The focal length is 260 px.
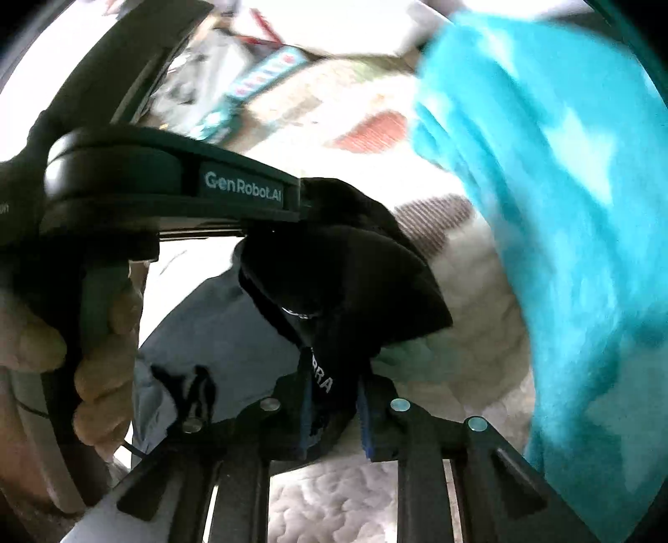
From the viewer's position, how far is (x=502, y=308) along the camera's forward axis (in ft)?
0.48

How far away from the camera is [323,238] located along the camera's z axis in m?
0.11

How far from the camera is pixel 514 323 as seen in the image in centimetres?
13.8

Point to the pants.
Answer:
(334, 272)

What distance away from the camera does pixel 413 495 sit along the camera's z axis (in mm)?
44

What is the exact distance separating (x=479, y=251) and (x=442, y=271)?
3.4 cm

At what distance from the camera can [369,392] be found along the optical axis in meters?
0.09

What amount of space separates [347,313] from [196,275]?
0.30 metres

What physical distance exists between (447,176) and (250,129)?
420 millimetres

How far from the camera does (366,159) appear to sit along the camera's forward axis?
10.75 inches

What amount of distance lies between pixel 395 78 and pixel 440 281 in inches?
16.44

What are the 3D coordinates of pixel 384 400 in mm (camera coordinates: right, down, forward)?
(20, 43, 86)

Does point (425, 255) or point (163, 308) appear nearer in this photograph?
point (425, 255)

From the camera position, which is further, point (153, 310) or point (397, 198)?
point (153, 310)

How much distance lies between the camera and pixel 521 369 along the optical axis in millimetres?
125

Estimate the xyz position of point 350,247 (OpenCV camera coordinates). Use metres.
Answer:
(0.009, -0.015, 0.107)

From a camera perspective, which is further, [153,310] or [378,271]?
[153,310]

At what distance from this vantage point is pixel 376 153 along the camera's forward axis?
0.888ft
